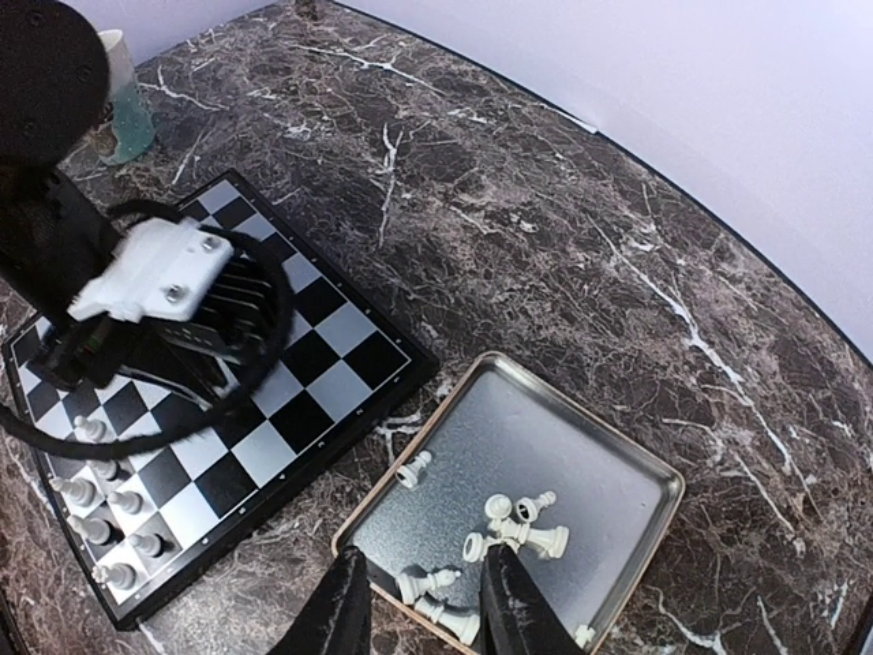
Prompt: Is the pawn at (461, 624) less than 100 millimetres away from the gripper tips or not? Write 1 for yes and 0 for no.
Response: 0

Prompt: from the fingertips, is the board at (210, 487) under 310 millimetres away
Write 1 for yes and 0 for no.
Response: 1

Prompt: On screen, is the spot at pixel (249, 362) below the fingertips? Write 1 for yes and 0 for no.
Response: 0

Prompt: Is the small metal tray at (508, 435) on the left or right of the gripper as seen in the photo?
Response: Right

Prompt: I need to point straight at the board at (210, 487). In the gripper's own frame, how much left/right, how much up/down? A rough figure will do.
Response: 134 millimetres to the left; 114 millimetres down

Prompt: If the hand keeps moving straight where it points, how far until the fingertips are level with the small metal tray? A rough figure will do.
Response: About 174 millimetres

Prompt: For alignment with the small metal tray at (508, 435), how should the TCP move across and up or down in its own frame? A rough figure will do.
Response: 54 millimetres to the right; 103 millimetres down

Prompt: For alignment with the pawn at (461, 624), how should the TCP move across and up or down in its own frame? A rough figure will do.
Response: 21 millimetres to the right; 160 millimetres down

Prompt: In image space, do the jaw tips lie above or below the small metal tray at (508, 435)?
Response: Below

